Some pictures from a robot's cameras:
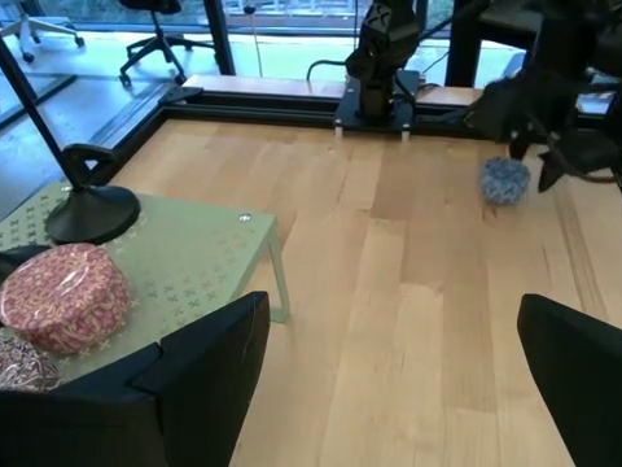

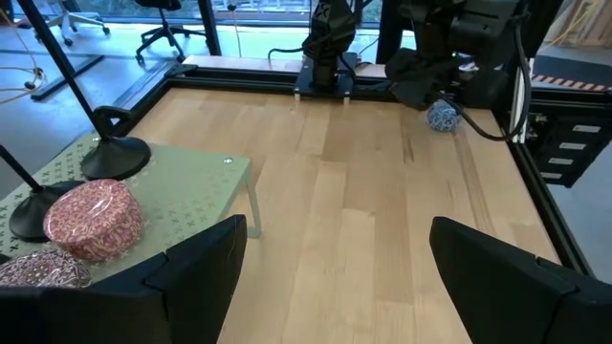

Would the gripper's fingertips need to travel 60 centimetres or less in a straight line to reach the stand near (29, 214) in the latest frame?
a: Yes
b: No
a

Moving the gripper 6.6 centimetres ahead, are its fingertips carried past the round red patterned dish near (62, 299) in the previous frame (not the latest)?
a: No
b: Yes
a

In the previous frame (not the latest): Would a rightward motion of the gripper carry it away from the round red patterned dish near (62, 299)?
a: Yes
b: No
a

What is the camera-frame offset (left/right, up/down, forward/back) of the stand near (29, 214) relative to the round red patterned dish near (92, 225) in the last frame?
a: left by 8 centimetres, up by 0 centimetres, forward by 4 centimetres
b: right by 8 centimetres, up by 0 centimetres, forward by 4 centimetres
a

